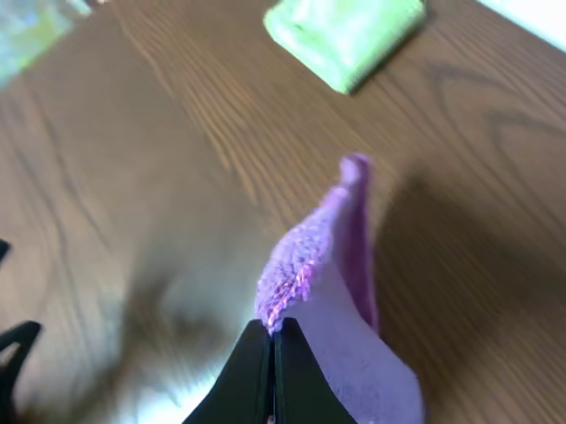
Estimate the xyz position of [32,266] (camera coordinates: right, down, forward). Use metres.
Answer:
(-0.342, 0.075, 0.507)

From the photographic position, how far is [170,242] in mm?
456

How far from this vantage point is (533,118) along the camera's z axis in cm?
38.4

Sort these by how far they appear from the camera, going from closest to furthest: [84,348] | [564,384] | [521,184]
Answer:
[564,384]
[521,184]
[84,348]

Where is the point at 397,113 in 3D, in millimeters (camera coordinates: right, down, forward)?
(127, -109, 427)

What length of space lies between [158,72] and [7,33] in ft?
1.727

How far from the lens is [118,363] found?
425mm

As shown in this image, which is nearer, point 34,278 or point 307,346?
point 307,346

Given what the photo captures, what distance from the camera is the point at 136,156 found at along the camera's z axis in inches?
20.29

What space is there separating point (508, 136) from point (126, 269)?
447mm

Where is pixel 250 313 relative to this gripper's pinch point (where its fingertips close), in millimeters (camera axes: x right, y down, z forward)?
(-31, 72, 306)

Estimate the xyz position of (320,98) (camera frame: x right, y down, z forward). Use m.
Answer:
(0.044, -0.137, 0.462)

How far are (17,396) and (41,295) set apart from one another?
0.121 m

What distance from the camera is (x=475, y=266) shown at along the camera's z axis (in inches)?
14.01

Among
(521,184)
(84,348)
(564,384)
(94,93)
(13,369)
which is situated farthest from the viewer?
(94,93)

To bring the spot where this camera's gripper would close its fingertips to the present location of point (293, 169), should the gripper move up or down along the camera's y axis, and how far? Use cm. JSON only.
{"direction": "up", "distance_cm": 8.4}

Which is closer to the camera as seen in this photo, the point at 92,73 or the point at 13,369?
the point at 13,369

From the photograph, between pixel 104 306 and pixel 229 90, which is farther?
pixel 229 90

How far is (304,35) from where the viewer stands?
469 millimetres

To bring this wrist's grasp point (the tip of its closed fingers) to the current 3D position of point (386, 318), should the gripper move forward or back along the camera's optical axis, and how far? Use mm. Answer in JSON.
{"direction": "forward", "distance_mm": 268}

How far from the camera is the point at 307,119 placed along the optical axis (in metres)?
0.457

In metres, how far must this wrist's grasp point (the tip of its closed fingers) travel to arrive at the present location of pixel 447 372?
0.300

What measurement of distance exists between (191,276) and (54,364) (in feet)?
0.668

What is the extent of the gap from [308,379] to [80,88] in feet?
2.177

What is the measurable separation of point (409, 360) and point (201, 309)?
0.217m

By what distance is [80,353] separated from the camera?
0.443 metres

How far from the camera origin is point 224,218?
0.446 meters
